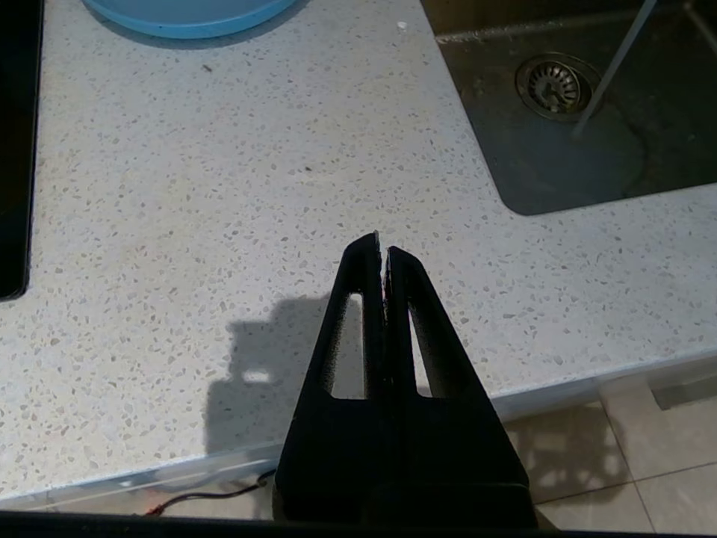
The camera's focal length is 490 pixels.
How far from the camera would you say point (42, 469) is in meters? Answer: 0.231 m
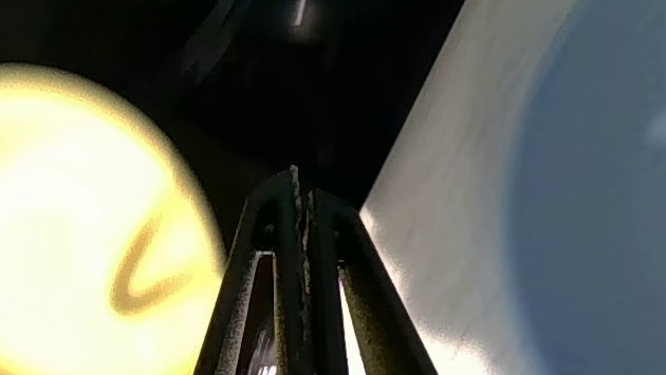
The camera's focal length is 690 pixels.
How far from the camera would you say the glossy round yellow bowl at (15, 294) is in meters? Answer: 0.213 m
